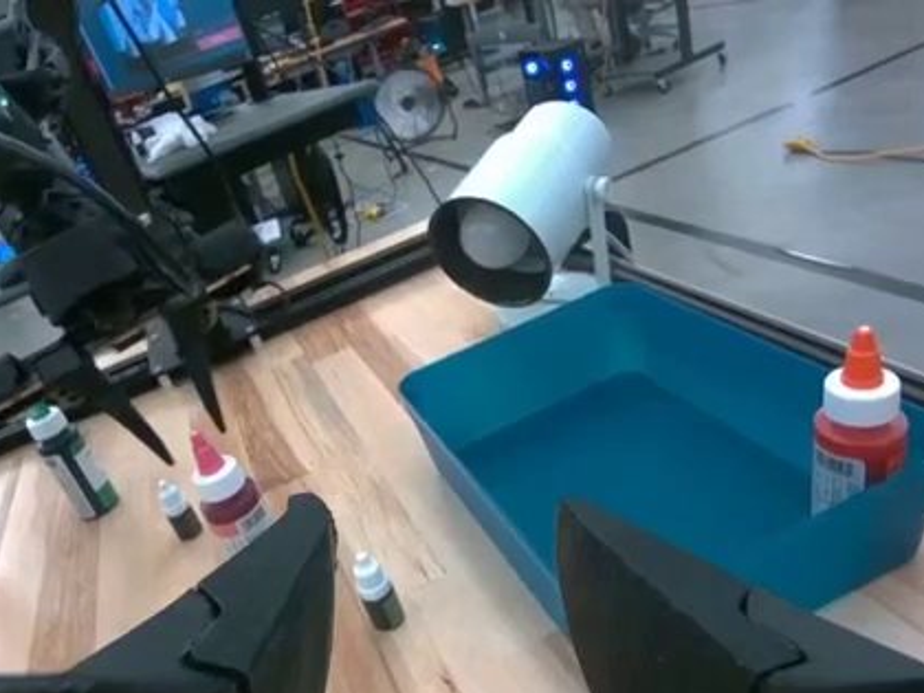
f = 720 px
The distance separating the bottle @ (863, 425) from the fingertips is 28 centimeters.
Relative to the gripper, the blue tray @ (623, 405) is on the right.
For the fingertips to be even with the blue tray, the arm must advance 38 centimeters.
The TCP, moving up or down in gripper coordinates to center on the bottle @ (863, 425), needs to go 6 centimeters down.
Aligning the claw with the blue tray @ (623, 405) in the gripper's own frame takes 16 centimeters to the right and 13 centimeters down.
